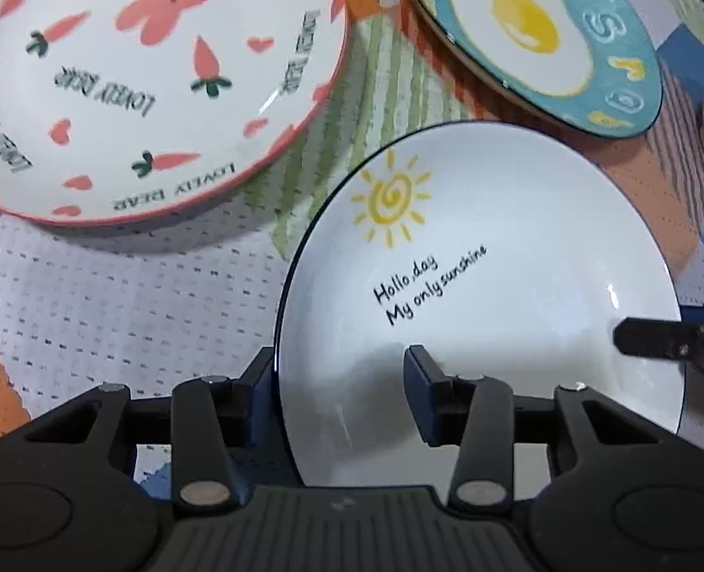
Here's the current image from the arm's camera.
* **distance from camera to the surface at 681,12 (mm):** 354
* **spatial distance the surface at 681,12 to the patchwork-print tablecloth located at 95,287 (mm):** 580
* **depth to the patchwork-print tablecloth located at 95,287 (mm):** 162
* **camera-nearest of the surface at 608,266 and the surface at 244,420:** surface at 244,420
